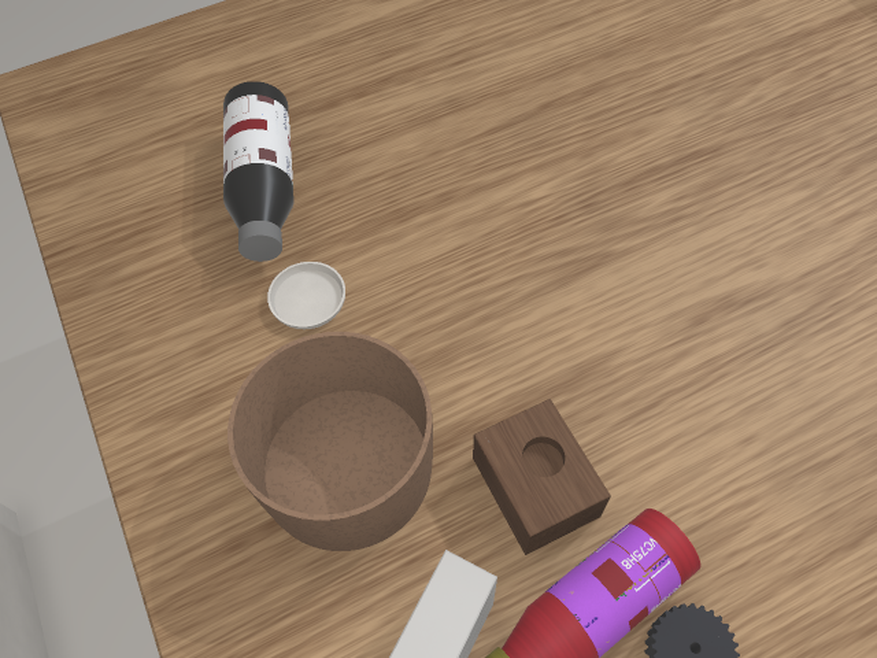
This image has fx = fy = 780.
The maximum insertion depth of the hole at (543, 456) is 10 millimeters.
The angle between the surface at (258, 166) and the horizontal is 12°.
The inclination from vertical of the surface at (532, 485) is 90°.
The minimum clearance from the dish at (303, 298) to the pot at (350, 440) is 47 millimeters.
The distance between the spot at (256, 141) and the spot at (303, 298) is 120 millimeters.
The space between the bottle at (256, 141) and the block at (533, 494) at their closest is 198 millimeters.
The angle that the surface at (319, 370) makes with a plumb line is 2°.
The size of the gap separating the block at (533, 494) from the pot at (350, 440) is 24 millimeters.
